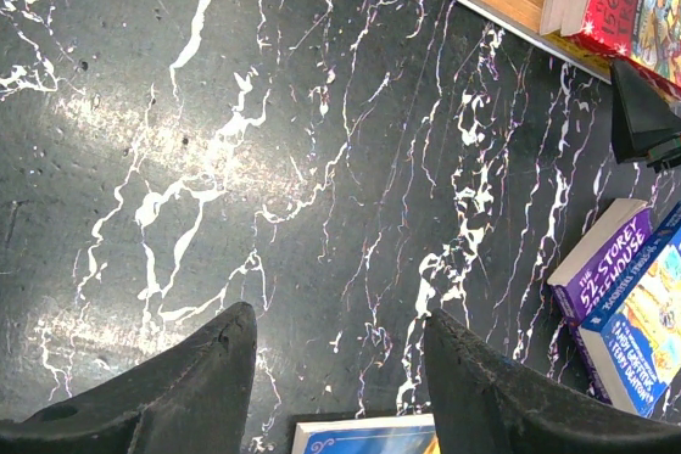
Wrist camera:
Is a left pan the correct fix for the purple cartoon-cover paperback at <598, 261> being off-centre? no
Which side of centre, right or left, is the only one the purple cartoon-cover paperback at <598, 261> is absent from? left
